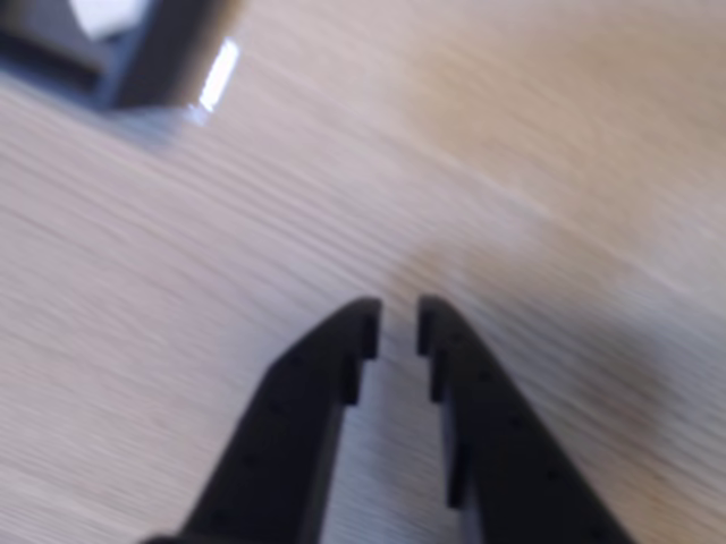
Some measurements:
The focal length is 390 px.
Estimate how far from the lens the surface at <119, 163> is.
Its depth is about 152 millimeters.
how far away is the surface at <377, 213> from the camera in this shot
The depth is 153 millimeters.
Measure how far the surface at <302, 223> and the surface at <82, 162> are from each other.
Roughly 88 millimeters.
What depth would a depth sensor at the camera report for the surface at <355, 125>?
Roughly 150 millimeters from the viewpoint.
